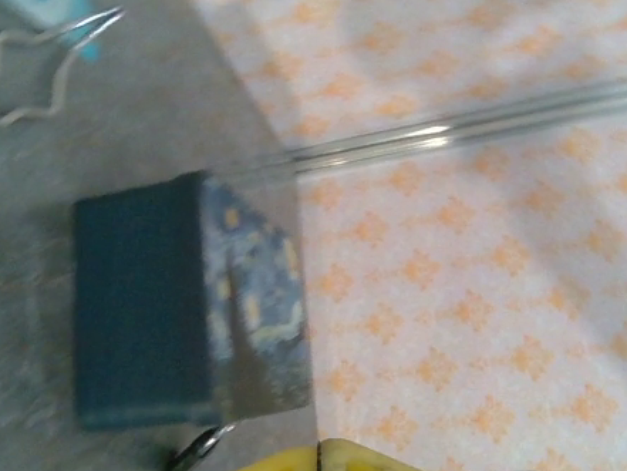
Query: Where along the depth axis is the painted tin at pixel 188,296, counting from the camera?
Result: 267 mm.
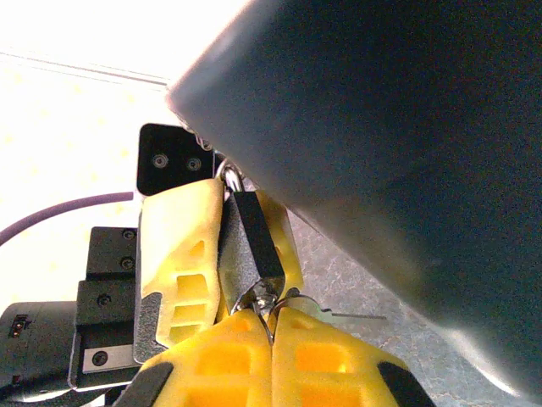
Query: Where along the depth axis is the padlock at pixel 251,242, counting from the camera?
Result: 90 mm.
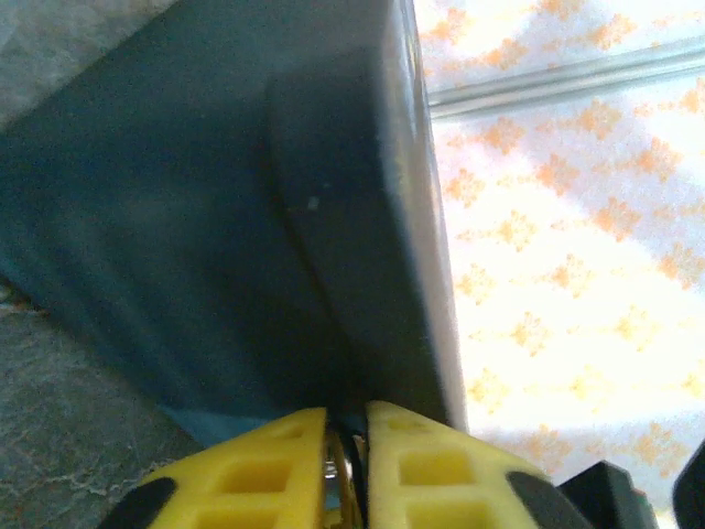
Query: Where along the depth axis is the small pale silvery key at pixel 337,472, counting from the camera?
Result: 84 mm.
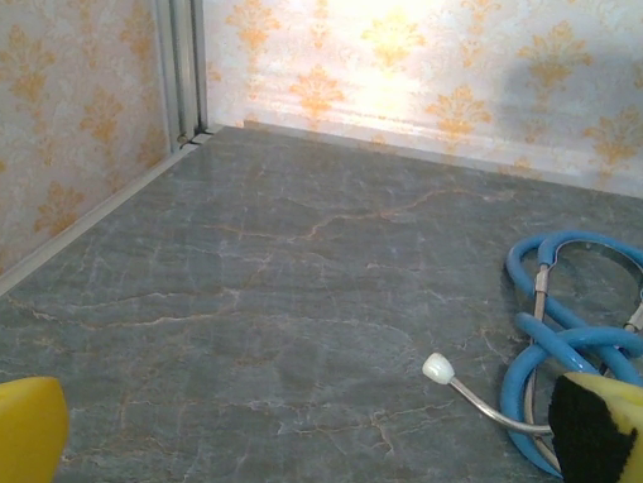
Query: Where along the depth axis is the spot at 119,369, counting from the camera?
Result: 242 mm.
